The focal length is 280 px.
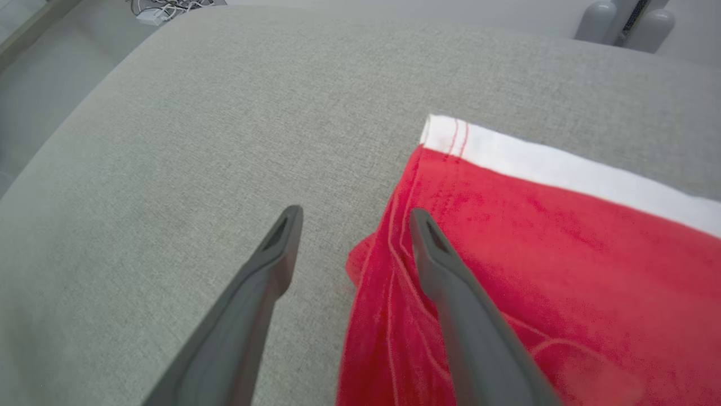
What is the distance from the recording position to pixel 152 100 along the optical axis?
0.975 feet

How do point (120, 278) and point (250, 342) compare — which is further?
point (120, 278)

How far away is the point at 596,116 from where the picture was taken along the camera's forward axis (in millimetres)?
164

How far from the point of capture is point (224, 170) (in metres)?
0.21

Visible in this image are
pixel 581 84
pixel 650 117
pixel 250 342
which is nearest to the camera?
pixel 250 342

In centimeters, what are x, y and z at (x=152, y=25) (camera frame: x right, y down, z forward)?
(-105.1, -88.9, 136.7)

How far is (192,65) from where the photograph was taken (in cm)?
30.9

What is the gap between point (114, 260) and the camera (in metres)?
0.21

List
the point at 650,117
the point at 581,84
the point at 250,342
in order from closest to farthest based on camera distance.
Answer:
the point at 250,342, the point at 650,117, the point at 581,84

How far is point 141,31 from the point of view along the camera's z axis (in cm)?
139.1

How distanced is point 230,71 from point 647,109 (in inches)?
13.45

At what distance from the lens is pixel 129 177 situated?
24.5 centimetres

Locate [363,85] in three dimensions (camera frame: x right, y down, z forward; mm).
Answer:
(5, -92, 222)

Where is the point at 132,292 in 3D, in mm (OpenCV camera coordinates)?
(-160, 66, 190)

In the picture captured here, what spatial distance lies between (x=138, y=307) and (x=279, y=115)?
0.563ft

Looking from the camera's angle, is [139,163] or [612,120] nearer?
[612,120]

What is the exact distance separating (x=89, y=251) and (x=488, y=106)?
1.085 ft

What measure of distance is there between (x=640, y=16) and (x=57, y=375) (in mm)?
740

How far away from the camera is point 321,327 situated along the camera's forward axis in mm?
145

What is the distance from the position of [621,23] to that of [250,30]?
20.08 inches

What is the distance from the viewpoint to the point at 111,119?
0.30m

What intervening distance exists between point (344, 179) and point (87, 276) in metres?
0.22

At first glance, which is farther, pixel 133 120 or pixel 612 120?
pixel 133 120
